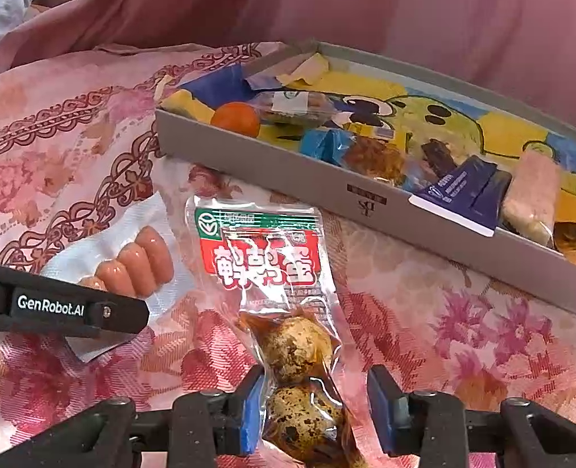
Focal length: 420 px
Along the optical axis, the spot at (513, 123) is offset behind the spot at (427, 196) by 7 inches.
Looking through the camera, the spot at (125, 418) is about 3 inches away.
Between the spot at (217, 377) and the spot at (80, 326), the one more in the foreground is the spot at (80, 326).
